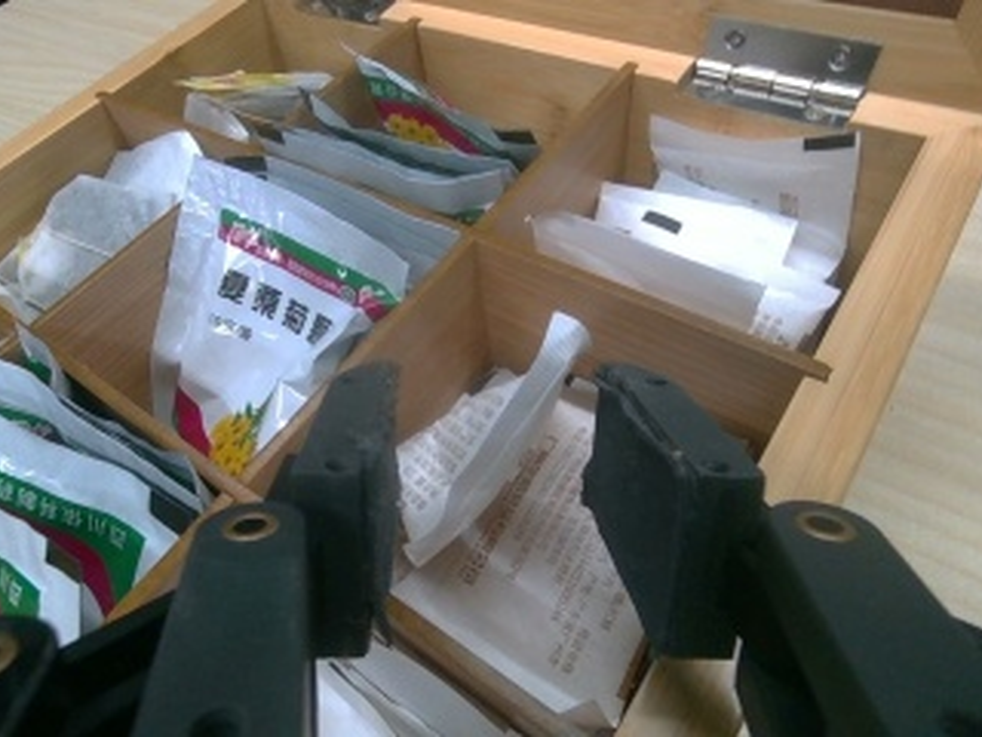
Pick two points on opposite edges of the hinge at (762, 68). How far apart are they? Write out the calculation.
Real size ≈ 3.7 cm
Opposite edges: (701, 58), (864, 86)
Size in the image = √((864 - 701)² + (86 - 58)²) = 165 px
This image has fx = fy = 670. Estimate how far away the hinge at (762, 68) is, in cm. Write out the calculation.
Depth = focal length × real size / size in the image = 670 × 3.7 / 165 = 15.0 cm
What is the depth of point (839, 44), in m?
0.148
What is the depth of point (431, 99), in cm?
17.2
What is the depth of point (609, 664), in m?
0.114
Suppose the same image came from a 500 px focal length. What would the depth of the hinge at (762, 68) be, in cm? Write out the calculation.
Depth = focal length × real size / size in the image = 500 × 3.7 / 165 = 11.2 cm
